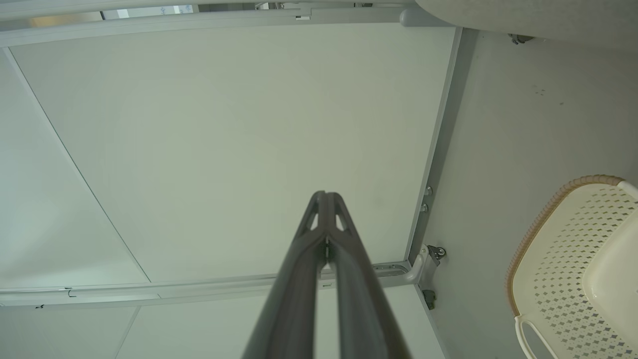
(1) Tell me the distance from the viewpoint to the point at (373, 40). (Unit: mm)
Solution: 644 mm.
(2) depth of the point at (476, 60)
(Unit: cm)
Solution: 67.4 cm.
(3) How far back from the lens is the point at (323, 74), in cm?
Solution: 68.1 cm.
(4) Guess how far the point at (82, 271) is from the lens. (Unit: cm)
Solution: 100.6 cm.
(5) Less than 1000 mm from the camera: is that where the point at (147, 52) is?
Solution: Yes.
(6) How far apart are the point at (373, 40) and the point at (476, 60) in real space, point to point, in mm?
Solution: 303 mm.
